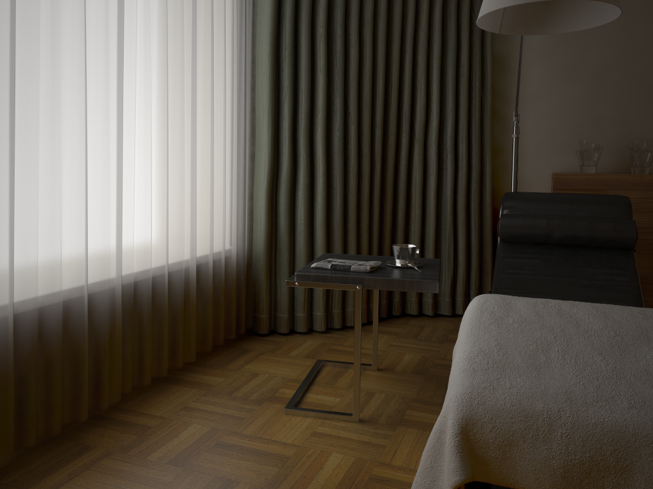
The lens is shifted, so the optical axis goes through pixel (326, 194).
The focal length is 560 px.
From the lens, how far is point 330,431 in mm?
1931

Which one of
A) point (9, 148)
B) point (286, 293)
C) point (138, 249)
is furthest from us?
point (286, 293)

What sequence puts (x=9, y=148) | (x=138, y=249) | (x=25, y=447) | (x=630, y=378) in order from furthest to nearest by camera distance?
(x=138, y=249) → (x=25, y=447) → (x=9, y=148) → (x=630, y=378)

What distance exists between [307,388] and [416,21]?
2165mm

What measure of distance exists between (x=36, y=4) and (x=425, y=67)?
7.21 feet

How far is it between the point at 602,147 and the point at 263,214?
6.44ft

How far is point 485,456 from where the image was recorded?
4.25 feet

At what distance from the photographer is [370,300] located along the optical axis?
3.26m

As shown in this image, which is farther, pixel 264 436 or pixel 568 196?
pixel 568 196

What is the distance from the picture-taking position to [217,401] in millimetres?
2158

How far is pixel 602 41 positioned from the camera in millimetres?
3467

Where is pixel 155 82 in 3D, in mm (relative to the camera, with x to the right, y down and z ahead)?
(-680, -443, 2236)

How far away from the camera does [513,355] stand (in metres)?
1.45

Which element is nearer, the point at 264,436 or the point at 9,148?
the point at 9,148

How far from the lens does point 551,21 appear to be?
206 cm

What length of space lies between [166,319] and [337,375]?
76 centimetres

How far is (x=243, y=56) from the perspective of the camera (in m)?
2.84

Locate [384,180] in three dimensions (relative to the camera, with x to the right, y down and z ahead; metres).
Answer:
(0.34, -0.08, 3.30)

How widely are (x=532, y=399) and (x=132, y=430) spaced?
1324mm

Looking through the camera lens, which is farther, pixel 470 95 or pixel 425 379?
pixel 470 95

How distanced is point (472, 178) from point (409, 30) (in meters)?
0.97

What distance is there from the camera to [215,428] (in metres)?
1.93

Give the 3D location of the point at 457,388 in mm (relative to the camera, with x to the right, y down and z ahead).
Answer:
(323, 481, 1389)
